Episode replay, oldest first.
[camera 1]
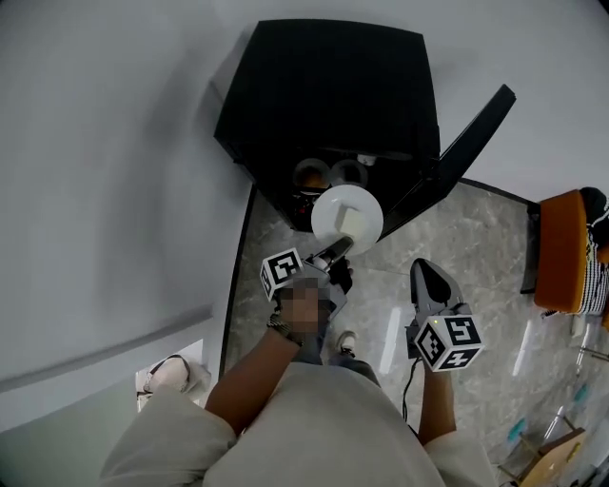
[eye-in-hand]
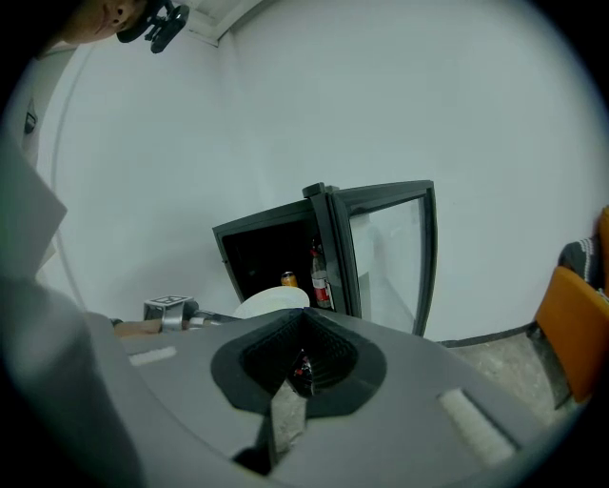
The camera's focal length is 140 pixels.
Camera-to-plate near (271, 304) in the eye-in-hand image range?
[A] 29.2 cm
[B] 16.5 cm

[A]

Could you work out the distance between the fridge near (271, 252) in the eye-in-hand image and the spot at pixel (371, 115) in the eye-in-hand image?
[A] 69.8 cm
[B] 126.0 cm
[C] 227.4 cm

[A]

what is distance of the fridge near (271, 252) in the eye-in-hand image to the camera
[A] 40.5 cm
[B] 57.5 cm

[B]

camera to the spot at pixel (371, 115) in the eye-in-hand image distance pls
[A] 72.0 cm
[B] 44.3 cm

[B]

